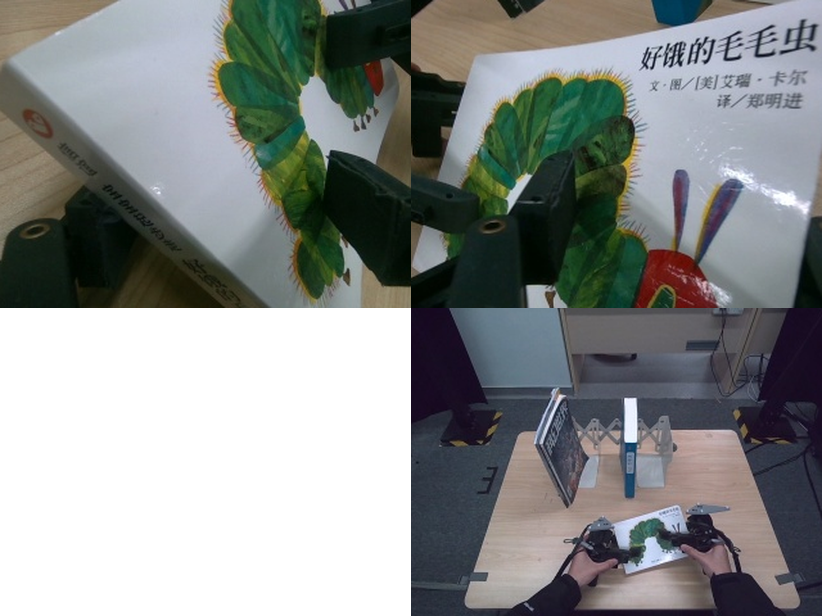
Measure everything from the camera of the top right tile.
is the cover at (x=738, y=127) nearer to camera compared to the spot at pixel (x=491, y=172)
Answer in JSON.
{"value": true}

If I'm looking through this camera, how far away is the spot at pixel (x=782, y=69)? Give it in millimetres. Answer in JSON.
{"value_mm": 81}

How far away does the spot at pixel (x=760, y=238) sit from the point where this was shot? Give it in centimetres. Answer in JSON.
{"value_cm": 6.4}

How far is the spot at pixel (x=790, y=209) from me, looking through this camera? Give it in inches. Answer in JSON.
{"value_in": 2.5}

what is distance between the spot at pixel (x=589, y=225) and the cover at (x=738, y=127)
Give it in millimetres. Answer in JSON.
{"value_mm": 51}

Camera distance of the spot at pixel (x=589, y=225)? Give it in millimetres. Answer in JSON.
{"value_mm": 90}

